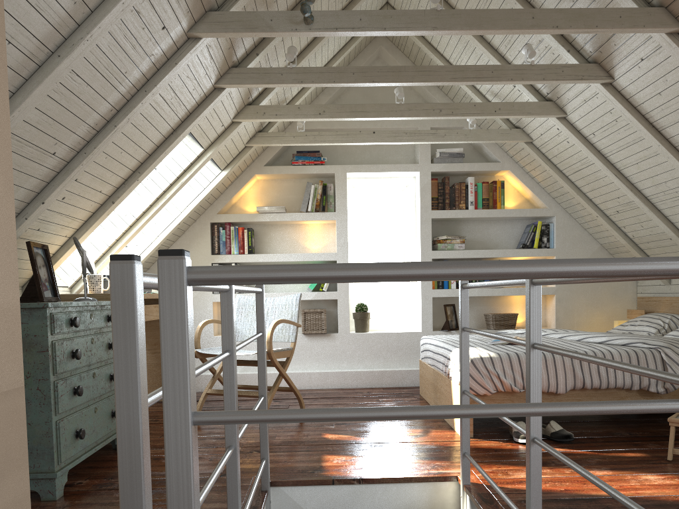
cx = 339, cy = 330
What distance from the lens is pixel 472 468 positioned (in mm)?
2545

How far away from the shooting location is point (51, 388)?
223cm

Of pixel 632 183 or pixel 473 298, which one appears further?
pixel 473 298

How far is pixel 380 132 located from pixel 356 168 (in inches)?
22.5

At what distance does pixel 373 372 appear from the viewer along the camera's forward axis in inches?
190

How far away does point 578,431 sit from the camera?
3.18 metres

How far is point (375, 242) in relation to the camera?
5190 mm

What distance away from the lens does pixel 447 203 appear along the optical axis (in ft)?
15.9

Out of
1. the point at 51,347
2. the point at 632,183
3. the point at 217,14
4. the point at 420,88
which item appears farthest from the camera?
the point at 420,88

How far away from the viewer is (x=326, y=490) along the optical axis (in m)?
2.45

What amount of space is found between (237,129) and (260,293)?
1880mm

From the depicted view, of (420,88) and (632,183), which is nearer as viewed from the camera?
(632,183)

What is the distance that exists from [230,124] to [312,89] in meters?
0.96

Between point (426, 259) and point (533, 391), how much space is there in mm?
3405

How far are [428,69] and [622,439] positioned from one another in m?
2.17

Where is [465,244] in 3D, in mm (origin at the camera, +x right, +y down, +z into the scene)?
(1094, -746, 5052)

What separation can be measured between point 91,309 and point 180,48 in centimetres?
121

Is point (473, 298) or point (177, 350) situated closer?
point (177, 350)

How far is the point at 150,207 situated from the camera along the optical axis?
3701 mm

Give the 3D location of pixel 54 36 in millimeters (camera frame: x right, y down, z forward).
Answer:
(-901, -927, 1841)

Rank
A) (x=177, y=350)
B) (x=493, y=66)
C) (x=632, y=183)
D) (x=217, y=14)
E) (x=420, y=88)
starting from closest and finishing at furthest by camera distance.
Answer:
(x=177, y=350) → (x=217, y=14) → (x=493, y=66) → (x=632, y=183) → (x=420, y=88)

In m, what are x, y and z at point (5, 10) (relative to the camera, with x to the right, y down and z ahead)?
(-0.93, -0.89, 1.62)

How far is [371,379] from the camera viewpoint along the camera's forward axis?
4820 mm
